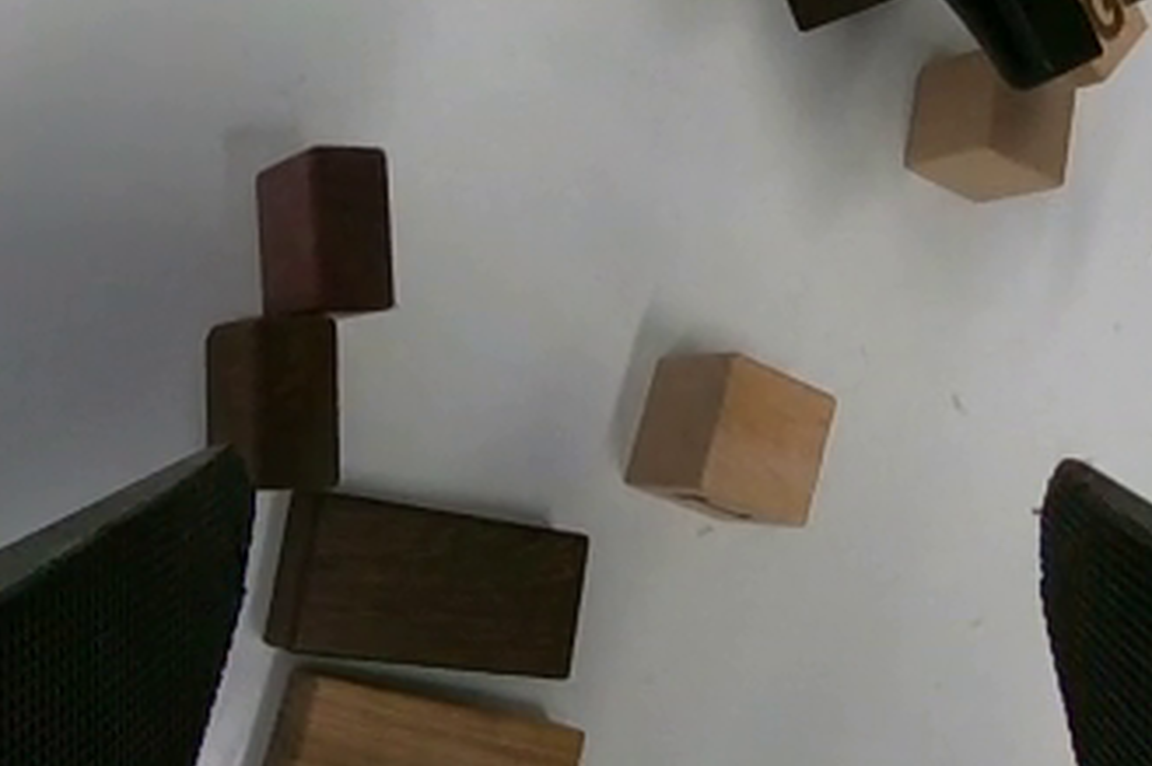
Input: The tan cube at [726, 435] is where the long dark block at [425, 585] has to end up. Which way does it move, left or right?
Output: right
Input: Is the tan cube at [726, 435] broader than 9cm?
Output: no
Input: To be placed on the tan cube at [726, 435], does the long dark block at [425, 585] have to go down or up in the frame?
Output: up
